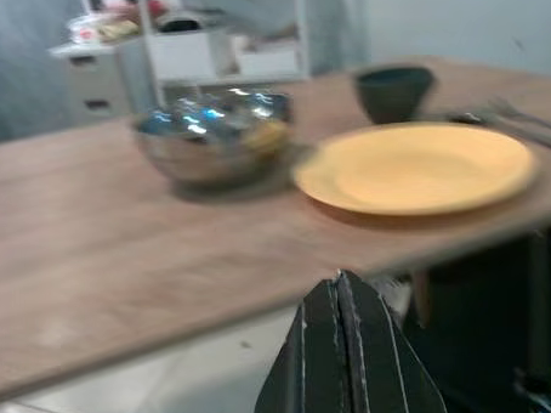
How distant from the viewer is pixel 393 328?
8.1 cm

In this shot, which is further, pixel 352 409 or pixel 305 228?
pixel 305 228

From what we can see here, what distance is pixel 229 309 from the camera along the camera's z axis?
310 millimetres

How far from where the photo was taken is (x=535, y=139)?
1.544 ft

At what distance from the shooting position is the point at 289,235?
384 millimetres

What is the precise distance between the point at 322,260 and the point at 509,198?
0.161 meters

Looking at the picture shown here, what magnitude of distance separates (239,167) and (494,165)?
22.9cm

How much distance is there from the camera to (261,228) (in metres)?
0.400

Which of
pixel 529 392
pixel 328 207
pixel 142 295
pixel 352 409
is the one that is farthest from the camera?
pixel 529 392

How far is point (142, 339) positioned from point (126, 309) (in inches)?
1.51

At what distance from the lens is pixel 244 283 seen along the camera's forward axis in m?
0.332

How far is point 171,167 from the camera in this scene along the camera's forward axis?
47.2 centimetres

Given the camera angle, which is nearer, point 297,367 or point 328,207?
point 297,367

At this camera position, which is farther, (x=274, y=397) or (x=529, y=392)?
(x=529, y=392)

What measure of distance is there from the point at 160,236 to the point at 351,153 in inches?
8.07

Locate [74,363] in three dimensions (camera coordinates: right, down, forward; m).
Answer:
(-0.117, 0.092, 0.286)

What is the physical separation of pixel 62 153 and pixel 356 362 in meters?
0.751

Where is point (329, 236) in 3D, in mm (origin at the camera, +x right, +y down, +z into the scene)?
(41, 23, 373)

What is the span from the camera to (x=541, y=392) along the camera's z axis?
2.847 ft

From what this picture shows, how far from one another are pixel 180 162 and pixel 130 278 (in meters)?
0.139

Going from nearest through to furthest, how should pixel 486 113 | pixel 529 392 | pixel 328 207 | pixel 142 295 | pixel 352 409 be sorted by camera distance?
1. pixel 352 409
2. pixel 142 295
3. pixel 328 207
4. pixel 486 113
5. pixel 529 392

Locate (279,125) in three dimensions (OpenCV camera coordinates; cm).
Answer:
(0.4, -7.7, 47.5)

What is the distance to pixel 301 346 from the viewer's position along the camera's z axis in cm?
8.0
